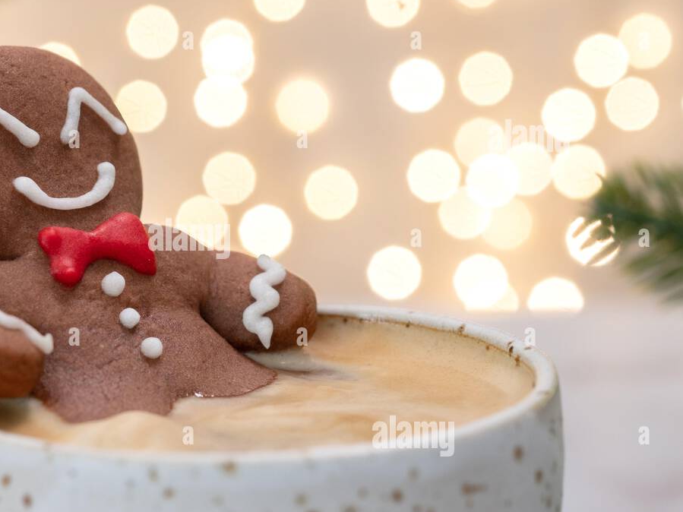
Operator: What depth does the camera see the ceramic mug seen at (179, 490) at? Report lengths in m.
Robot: 0.191
